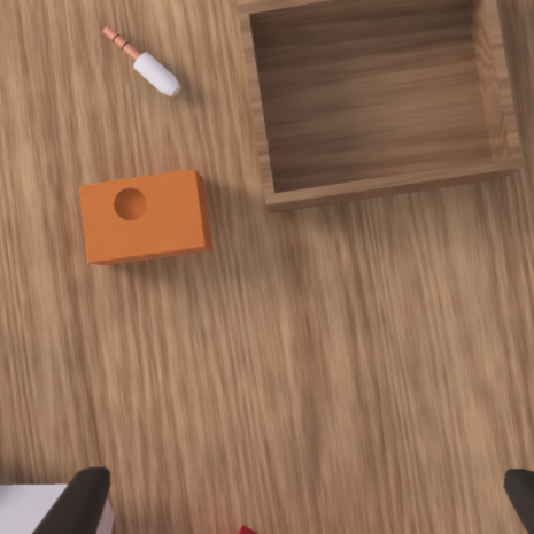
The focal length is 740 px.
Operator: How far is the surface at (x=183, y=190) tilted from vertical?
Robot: 90 deg
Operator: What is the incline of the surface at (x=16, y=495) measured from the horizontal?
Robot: 43 deg
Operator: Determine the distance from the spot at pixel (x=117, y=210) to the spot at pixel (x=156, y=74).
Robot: 8.7 centimeters
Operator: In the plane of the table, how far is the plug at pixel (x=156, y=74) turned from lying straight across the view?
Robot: 42 deg
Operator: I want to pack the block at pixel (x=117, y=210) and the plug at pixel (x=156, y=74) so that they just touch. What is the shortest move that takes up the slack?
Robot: 5.1 centimeters
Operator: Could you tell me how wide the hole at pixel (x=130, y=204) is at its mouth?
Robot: 1.9 centimeters
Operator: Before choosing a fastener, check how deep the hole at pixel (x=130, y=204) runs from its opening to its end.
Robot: 0.5 centimeters
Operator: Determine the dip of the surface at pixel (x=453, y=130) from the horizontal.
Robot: 0 deg
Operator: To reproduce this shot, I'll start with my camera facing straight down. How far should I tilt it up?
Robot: 4 deg
